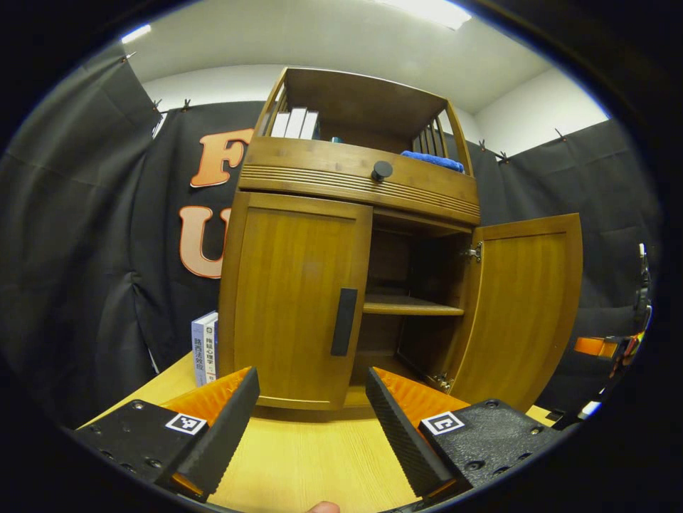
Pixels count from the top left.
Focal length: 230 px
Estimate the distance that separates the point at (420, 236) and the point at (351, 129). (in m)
about 0.582 m
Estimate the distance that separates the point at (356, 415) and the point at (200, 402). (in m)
about 0.578 m
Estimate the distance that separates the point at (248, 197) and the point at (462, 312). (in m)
about 0.544 m
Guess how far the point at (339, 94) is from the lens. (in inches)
about 25.0 in
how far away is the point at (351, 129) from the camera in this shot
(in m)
about 0.828 m
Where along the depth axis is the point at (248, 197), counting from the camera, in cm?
about 39.1 cm
